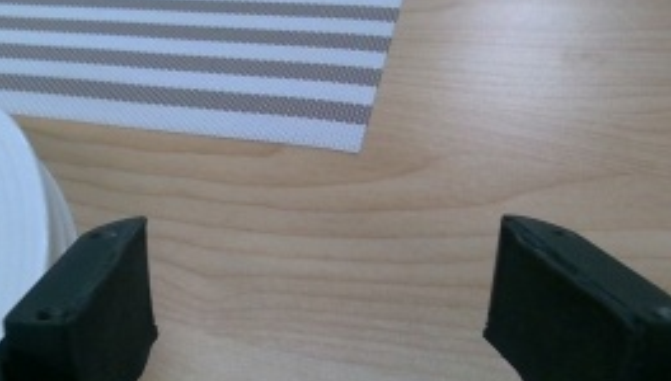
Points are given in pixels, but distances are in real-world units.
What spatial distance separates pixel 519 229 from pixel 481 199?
0.305 feet

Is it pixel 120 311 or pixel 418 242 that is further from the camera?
pixel 418 242

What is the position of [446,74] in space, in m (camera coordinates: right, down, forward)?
(0.043, -0.046, 0.229)

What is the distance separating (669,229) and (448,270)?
0.224ft

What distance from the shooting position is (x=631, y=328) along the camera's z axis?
0.226 feet

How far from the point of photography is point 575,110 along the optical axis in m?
0.213

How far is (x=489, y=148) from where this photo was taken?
202 millimetres

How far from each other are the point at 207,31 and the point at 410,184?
0.130 metres

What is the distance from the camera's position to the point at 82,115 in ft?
0.735

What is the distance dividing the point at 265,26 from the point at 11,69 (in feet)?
0.399

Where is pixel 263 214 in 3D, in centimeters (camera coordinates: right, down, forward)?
(-2.5, 0.8, 18.6)

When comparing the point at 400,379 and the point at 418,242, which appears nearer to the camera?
the point at 400,379

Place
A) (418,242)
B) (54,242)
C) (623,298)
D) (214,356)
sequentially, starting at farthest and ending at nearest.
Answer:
(418,242)
(214,356)
(54,242)
(623,298)

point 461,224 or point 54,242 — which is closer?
point 54,242

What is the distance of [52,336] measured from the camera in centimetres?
6.4

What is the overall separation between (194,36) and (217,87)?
4.2cm

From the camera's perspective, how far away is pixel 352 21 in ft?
0.844

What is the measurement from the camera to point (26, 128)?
22.1cm

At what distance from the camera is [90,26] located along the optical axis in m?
0.267

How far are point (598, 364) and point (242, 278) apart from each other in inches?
4.53

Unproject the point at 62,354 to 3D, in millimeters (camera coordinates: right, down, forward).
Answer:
(-34, 20, 64)

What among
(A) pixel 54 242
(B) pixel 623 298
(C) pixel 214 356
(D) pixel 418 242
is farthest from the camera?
(D) pixel 418 242

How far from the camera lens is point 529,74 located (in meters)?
0.227
